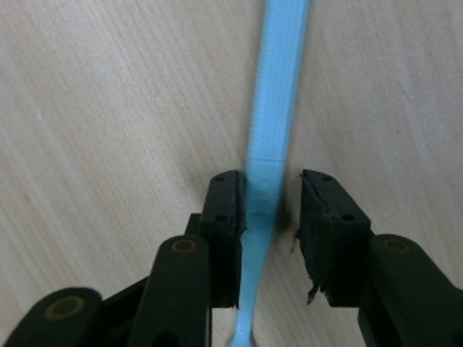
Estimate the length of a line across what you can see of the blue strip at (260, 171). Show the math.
Real span ~ 1.2 cm
Opposite edges: (245, 170), (284, 175)
Span in the image = sqrt((284 - 245)**2 + (175 - 170)**2) = 39 px
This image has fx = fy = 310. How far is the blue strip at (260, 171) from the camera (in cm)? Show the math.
Depth = focal length * real span / span in the image = 310 * 1.2 / 39 = 9.5 cm
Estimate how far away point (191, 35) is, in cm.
9.6
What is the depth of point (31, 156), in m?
0.104
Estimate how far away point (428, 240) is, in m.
0.109
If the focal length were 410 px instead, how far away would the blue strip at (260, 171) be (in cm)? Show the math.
Depth = focal length * real span / span in the image = 410 * 1.2 / 39 = 12.6 cm
